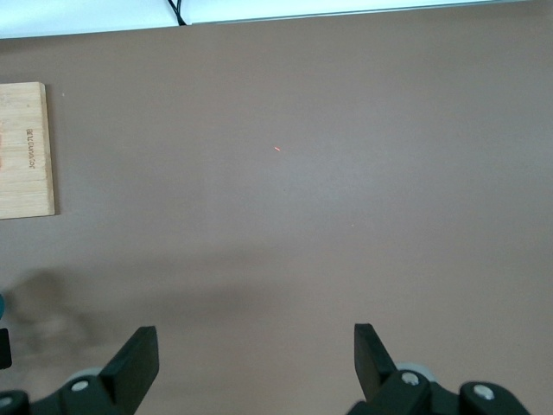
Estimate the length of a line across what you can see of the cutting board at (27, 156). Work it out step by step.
Physical span ≈ 23.5 cm
Opposite edges: (27, 83), (27, 216)
Span in pixels = 216 − 83 = 133 px
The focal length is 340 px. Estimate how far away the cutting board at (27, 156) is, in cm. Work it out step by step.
Depth = focal length × physical span ÷ span in pixels = 340 × 23.5 ÷ 133 = 60.1 cm
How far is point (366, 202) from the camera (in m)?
0.611
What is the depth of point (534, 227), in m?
0.614
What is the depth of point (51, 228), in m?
0.604
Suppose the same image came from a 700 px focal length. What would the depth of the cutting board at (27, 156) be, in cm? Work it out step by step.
Depth = focal length × physical span ÷ span in pixels = 700 × 23.5 ÷ 133 = 123.7 cm
